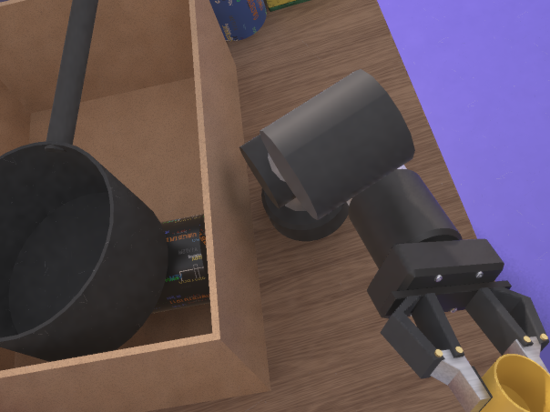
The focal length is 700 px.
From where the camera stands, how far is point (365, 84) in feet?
1.362

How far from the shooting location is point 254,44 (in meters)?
0.831

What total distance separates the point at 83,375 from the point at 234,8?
0.441 meters

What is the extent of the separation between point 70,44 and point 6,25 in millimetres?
156

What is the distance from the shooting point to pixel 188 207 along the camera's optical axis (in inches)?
29.34

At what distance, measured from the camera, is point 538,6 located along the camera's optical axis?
180.2 cm

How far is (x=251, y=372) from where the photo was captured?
22.86 inches

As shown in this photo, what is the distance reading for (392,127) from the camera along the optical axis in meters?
0.410

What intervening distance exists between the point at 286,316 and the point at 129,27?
0.342 m

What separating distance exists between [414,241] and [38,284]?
0.368m

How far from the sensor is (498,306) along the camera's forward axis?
0.444 metres

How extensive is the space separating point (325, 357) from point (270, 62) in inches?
13.89

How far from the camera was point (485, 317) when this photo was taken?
1.481 ft

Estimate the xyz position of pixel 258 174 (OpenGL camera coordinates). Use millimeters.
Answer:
(-15, 28, -620)

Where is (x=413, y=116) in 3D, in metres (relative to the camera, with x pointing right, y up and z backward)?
(0.147, 0.094, -0.742)

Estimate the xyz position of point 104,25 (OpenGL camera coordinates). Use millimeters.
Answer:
(-178, 188, -735)

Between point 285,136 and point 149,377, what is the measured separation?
25.5 cm

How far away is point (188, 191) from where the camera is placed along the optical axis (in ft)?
2.475
